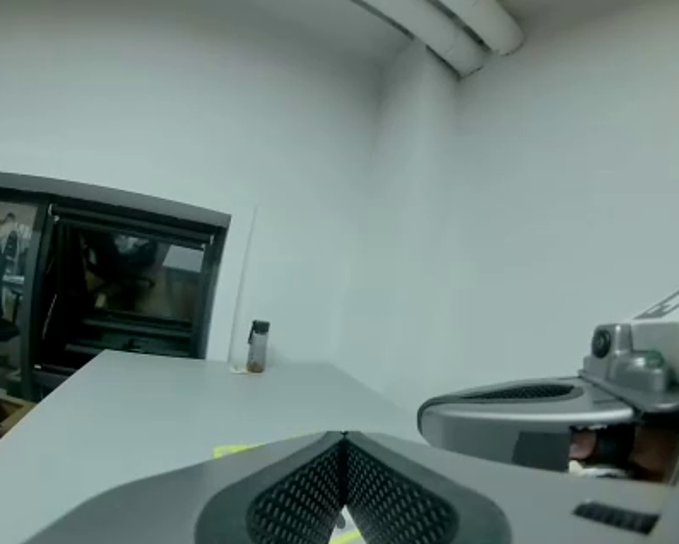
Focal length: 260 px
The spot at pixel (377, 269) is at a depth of 1.10 meters.
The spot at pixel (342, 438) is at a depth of 0.09 meters.
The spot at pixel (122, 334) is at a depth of 1.08 meters.
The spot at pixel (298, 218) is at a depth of 1.17 meters.
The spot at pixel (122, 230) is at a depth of 1.03 meters.
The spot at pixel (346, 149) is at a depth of 1.30 meters.
